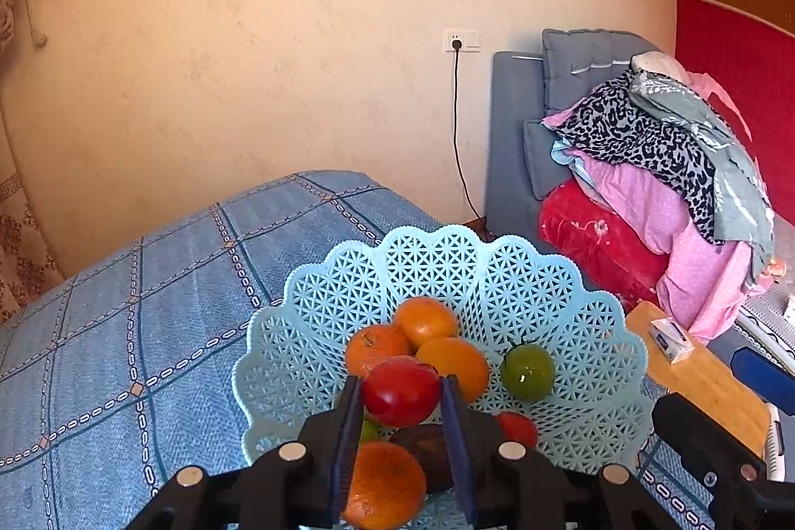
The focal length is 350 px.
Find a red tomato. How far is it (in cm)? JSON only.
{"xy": [400, 391], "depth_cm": 11.3}
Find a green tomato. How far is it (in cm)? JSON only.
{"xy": [529, 368], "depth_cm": 18.4}
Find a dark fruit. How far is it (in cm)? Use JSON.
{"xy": [425, 442], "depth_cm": 15.5}
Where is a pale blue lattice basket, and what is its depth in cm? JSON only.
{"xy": [507, 292], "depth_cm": 23.9}
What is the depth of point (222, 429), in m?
0.193
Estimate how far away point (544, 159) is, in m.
1.208
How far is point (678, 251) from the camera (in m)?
0.815
